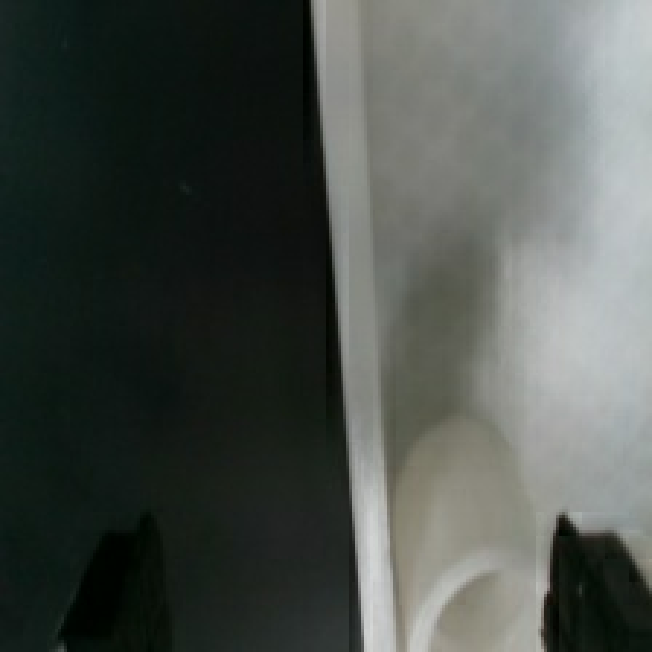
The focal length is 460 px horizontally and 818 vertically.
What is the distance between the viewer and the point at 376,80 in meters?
0.10

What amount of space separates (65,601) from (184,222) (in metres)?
0.08

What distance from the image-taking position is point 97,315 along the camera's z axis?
11.1cm

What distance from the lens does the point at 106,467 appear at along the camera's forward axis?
0.12 m

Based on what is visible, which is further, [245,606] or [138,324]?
[245,606]

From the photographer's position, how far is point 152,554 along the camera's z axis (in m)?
0.08

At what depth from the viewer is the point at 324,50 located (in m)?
0.09

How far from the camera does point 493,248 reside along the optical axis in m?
0.11

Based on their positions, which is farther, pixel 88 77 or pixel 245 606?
pixel 245 606

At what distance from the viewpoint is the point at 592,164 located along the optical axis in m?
0.10

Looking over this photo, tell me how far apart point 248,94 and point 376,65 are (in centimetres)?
2.7

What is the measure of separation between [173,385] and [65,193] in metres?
0.03

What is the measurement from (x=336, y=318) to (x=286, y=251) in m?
0.01

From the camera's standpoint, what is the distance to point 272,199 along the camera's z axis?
0.342 ft

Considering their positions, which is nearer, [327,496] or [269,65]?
[269,65]

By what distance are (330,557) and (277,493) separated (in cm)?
1.9

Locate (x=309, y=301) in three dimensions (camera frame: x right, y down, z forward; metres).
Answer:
(-0.005, -0.003, 0.110)

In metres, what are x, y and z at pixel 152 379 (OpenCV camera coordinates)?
(-0.044, 0.008, 0.115)

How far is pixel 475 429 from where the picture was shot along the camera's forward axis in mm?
117

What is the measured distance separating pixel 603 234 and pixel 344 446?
6.6 cm

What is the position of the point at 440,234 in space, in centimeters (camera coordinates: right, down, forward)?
(2.6, -1.1, 10.7)
